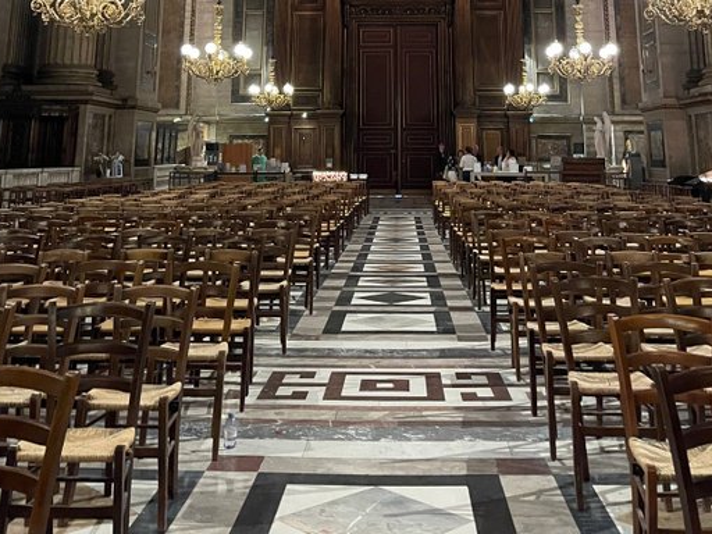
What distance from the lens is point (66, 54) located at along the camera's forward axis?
2072cm

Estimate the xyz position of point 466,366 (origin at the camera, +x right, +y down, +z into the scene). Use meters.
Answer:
(1.03, 0.92, 6.29)

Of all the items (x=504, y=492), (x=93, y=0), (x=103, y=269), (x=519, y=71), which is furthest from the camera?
(x=519, y=71)

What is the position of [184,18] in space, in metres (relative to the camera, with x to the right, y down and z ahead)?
(-7.95, -11.50, 31.71)

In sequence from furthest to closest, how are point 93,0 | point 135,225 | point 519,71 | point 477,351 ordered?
point 519,71 → point 93,0 → point 135,225 → point 477,351

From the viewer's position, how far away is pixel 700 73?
62.3 ft

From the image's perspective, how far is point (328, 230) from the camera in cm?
1238

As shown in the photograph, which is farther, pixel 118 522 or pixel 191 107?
pixel 191 107

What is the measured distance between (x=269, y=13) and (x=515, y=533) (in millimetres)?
32027

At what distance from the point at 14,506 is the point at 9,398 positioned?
1.13 meters

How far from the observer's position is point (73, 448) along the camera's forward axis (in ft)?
9.71

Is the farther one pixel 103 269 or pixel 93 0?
pixel 93 0

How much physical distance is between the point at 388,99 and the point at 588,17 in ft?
32.5

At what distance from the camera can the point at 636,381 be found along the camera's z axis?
3771 mm

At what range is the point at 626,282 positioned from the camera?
415cm

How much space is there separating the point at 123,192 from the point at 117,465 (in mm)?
18952

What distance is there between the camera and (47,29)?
69.0ft

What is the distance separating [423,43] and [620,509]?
30.6 metres

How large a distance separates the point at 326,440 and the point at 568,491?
1.59 m

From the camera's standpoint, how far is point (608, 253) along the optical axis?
558 centimetres

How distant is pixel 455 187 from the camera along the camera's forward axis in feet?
61.8

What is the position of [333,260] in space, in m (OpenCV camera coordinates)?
(-0.46, -0.13, 13.79)
